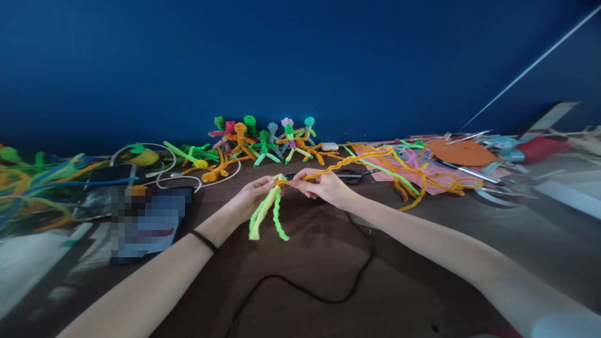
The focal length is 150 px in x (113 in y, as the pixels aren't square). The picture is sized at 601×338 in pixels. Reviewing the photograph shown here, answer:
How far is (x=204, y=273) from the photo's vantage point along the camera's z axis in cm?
21.4

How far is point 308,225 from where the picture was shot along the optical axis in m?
0.267

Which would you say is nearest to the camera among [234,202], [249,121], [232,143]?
[234,202]

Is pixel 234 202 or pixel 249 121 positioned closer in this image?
pixel 234 202

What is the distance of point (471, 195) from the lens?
339 millimetres

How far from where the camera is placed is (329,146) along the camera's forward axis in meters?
0.470

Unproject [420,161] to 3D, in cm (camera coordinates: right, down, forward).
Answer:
(36.0, -3.5, 42.9)

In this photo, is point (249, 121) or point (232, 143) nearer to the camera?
point (249, 121)

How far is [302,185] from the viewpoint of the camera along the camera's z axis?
0.781ft

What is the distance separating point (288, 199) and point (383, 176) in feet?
0.829

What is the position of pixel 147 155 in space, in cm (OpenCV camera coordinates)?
(-35.9, -4.8, 36.4)

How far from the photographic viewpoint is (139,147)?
1.156 ft

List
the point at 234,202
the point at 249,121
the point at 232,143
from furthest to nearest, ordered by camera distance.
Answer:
the point at 232,143 → the point at 249,121 → the point at 234,202

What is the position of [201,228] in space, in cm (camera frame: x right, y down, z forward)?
(-13.5, 11.2, 21.7)

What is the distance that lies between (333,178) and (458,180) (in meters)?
0.290

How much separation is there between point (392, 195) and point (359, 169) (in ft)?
0.362

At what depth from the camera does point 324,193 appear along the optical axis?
0.222 m

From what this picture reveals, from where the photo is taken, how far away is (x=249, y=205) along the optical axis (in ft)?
0.810

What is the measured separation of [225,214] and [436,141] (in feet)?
2.158

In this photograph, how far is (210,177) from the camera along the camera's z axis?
34.2 cm

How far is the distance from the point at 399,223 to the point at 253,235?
20.4 centimetres

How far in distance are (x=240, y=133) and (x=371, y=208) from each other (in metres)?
0.352

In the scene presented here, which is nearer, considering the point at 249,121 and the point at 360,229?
the point at 360,229
